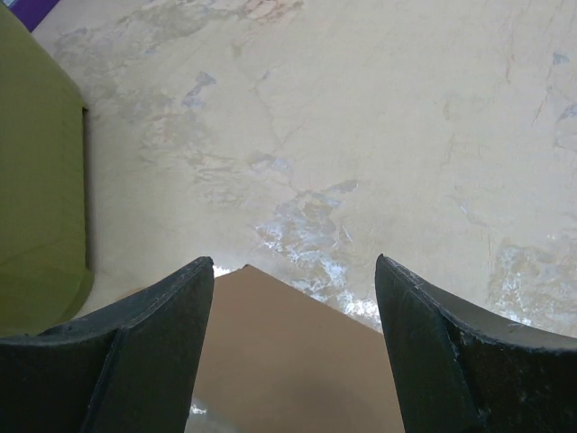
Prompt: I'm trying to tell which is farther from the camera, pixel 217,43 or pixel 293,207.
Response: pixel 217,43

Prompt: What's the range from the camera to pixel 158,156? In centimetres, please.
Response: 42.9 centimeters

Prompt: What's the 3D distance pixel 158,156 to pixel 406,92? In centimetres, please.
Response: 30.1 centimeters

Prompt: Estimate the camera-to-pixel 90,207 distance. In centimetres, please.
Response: 41.8 centimeters

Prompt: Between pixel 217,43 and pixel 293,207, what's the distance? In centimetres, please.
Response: 27.5 centimeters

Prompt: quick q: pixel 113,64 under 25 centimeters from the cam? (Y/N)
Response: N

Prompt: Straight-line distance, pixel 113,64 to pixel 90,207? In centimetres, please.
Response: 22.6 centimeters

